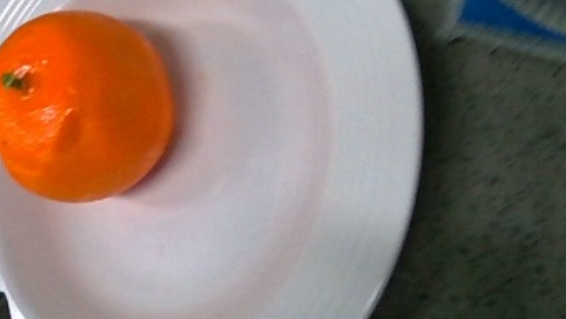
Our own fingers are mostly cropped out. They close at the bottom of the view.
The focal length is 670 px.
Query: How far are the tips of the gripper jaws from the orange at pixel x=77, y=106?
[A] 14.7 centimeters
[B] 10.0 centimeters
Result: A
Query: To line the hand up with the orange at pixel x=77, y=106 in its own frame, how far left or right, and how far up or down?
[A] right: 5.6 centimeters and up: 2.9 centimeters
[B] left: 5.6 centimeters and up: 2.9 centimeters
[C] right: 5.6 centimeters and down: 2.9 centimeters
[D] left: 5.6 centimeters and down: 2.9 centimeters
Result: D
